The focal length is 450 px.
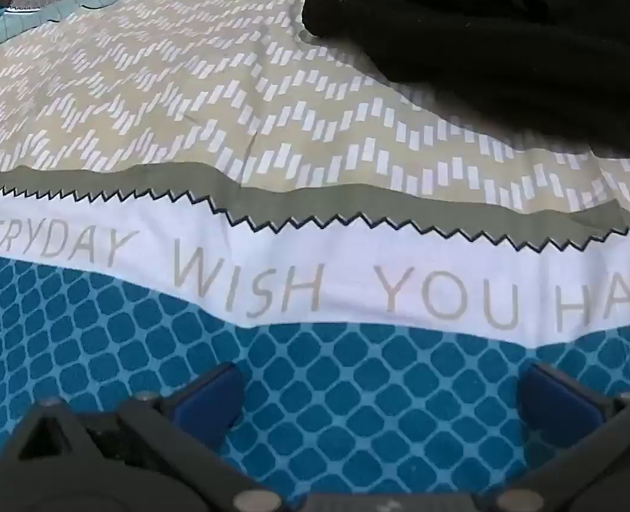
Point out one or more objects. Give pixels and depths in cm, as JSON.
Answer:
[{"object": "bedspread", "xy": [150, 123], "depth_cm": 21.4}, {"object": "black knit pants", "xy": [509, 10], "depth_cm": 17.2}]

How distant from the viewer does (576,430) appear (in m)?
0.09

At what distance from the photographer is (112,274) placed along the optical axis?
158 mm

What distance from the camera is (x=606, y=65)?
0.15m

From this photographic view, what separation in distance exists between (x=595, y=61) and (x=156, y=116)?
0.22 meters

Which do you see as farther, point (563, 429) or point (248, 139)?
point (248, 139)

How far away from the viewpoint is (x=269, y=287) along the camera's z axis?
15.1cm

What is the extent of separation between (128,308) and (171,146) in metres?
0.09

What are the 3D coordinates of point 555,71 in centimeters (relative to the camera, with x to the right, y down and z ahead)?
(10.6, -8.5, 16.8)

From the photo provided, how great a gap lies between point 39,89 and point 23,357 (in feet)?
0.77

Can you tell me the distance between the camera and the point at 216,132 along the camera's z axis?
0.20 meters

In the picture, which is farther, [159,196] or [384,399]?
[159,196]

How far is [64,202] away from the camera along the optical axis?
18.7 cm

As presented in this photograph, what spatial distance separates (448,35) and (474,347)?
0.475 feet

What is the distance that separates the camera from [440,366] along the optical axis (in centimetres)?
12.7

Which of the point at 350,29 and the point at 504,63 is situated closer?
the point at 504,63

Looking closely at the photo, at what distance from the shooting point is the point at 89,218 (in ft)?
0.58

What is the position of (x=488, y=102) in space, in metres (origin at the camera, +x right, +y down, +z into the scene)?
(0.084, -0.077, 0.200)
